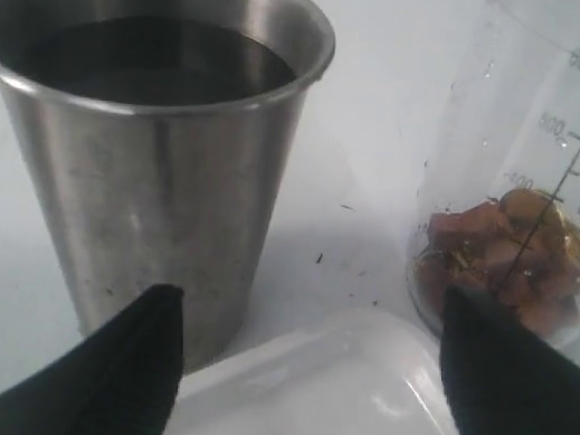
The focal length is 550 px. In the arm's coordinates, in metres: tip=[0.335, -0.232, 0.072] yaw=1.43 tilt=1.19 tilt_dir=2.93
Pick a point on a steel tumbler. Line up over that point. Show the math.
Steel tumbler: pixel (153, 150)
Going straight down, the gripper lands: below the image
Error right in the image ≈ -0.038 m
Error up in the image ≈ 0.024 m
Image right, in the arm's axes = (cos(yaw), sin(yaw)) = (cos(1.43), sin(1.43)) = (0.140, 0.990)
Image up, in the arm's axes = (-sin(yaw), cos(yaw)) = (-0.990, 0.140)
Move = error right * image right + error up * image up = -0.038 * (0.140, 0.990) + 0.024 * (-0.990, 0.140) = (-0.029, -0.034) m
New position = tip + move = (0.335, -0.232) + (-0.029, -0.034) = (0.306, -0.266) m
Distance to move = sqrt((-0.029)^2 + (-0.034)^2) = 0.045 m
Lined up already (within 0.02 m)? 0.045 >= 0.02, so no
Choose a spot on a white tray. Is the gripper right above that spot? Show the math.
White tray: pixel (316, 399)
Going straight down, the gripper lands: below the image
Error right in the image ≈ 0.018 m
Error up in the image ≈ 0.022 m
Image right, in the arm's axes = (cos(yaw), sin(yaw)) = (cos(1.43), sin(1.43)) = (0.140, 0.990)
Image up, in the arm's axes = (-sin(yaw), cos(yaw)) = (-0.990, 0.140)
Move = error right * image right + error up * image up = 0.018 * (0.140, 0.990) + 0.022 * (-0.990, 0.140) = (-0.019, 0.021) m
New position = tip + move = (0.335, -0.232) + (-0.019, 0.021) = (0.316, -0.211) m
Distance to move = sqrt((-0.019)^2 + 0.021^2) = 0.028 m
Lined up (within 0.02 m)? 0.028 >= 0.02, so no
